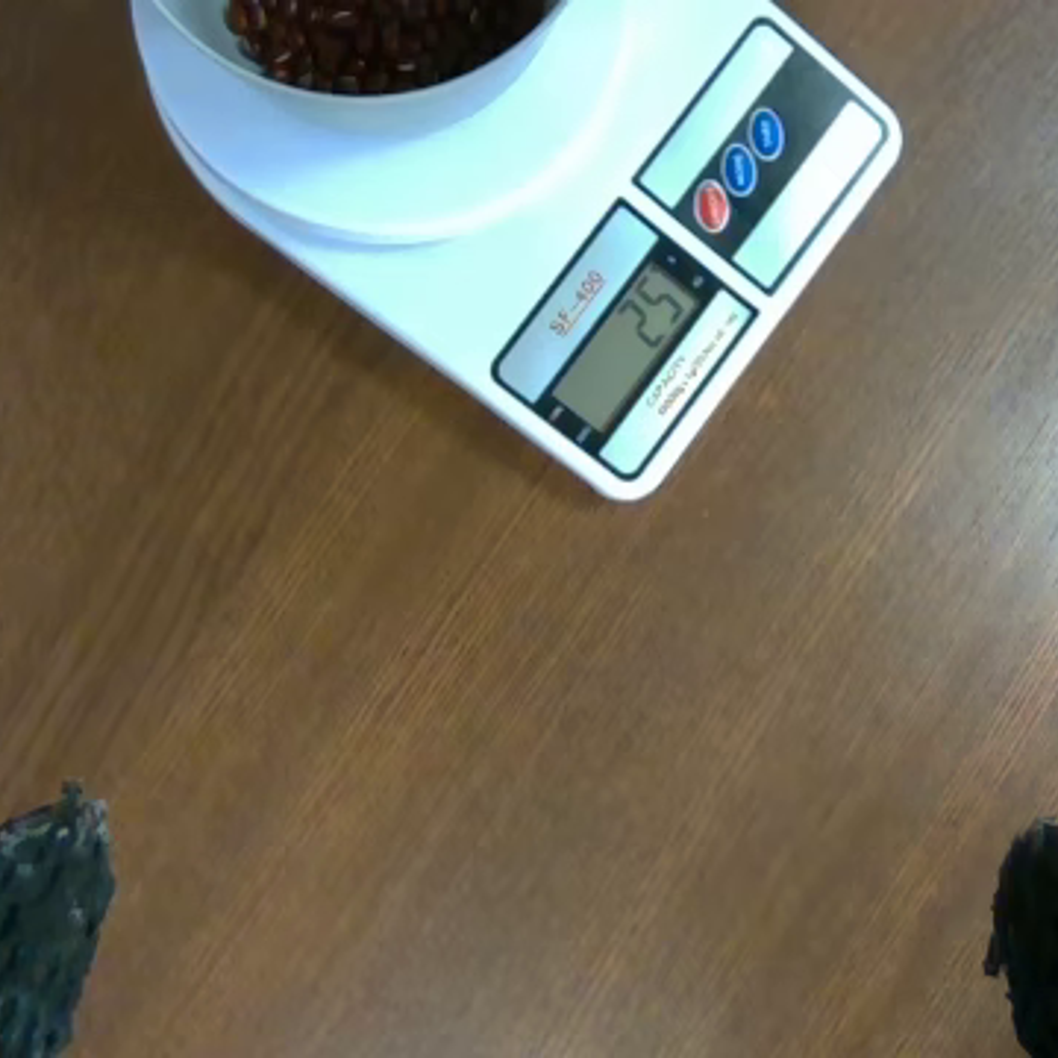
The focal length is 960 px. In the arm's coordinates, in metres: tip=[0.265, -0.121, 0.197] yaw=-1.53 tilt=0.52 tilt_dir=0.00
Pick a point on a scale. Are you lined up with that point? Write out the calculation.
Scale: at (653, 310)
Where the gripper would land: (550, 677)
Error right in the image ≈ 0.030 m
Error up in the image ≈ 0.113 m
Image right, in the arm's axes = (cos(yaw), sin(yaw)) = (cos(-1.53), sin(-1.53)) = (0.041, -0.999)
Image up, in the arm's axes = (-sin(yaw), cos(yaw)) = (0.999, 0.041)
Move = error right × image right + error up × image up = 0.030 × (0.041, -0.999) + 0.113 × (0.999, 0.041) = (0.114, -0.025) m
Target = tip + move = (0.265, -0.121) + (0.114, -0.025) = (0.379, -0.146) m
Length of the move = √(0.114² + (-0.025)²) = 0.117 m
Lined up (within 0.02 m)? 0.117 ≥ 0.02, so no
